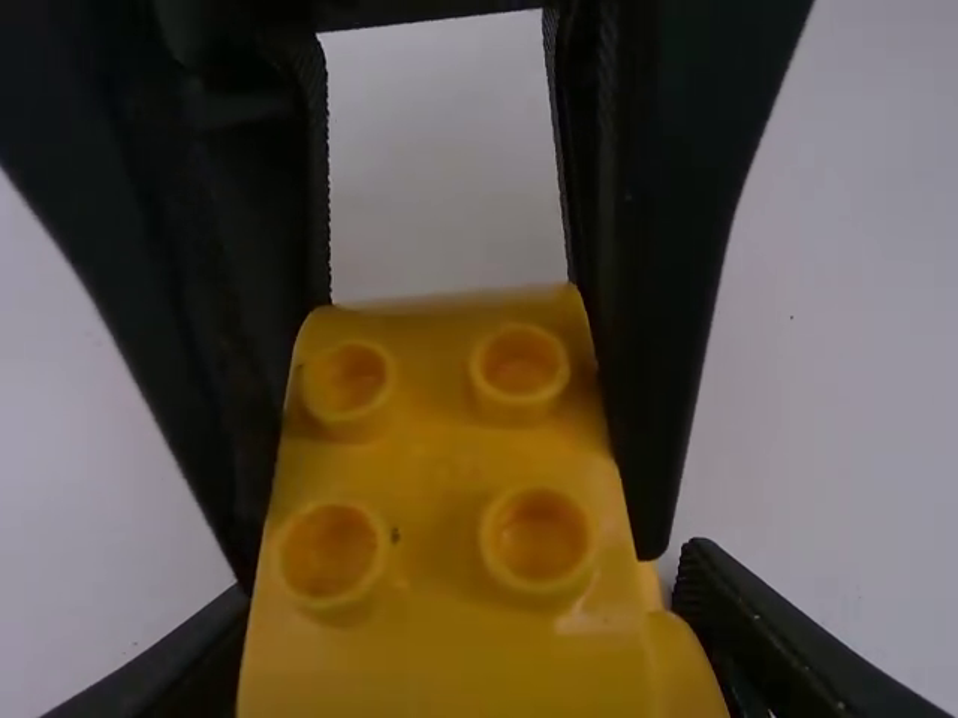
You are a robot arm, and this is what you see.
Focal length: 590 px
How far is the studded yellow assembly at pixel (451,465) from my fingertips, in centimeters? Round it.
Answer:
5 centimeters
